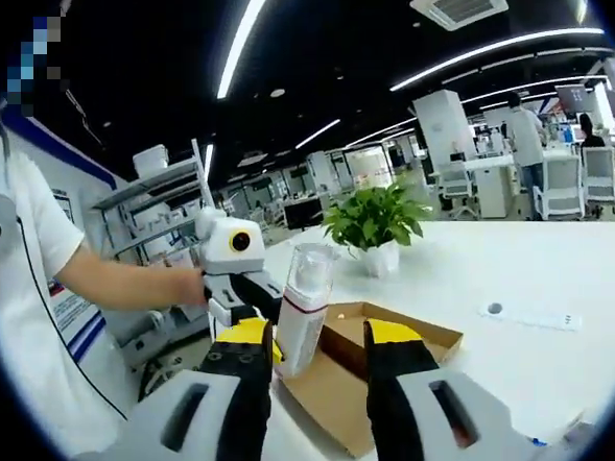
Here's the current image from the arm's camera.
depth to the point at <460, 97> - 13.0ft
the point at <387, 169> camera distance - 17.4ft
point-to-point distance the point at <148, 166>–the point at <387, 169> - 17.1ft
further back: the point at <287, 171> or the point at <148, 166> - The point at <287, 171>
